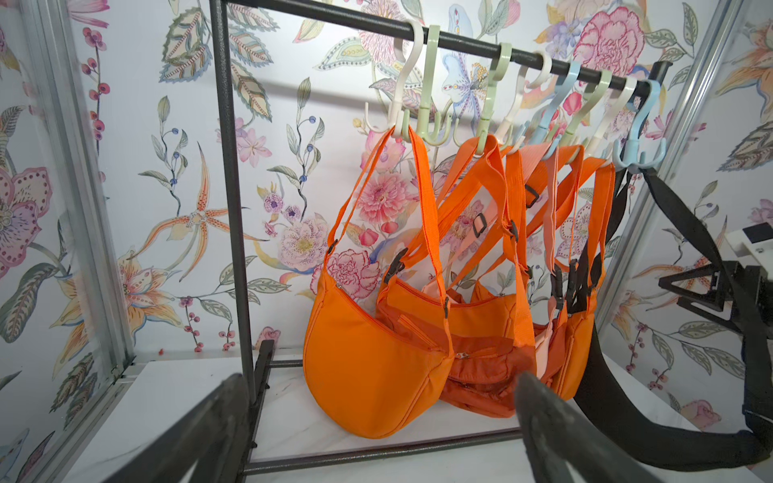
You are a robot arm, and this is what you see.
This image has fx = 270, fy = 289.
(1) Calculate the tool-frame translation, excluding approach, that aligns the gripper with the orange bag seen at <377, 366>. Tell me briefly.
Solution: It's 0.4 inches to the left and 10.4 inches down.
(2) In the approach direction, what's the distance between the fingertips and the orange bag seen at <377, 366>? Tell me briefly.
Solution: About 8.7 inches along the axis.
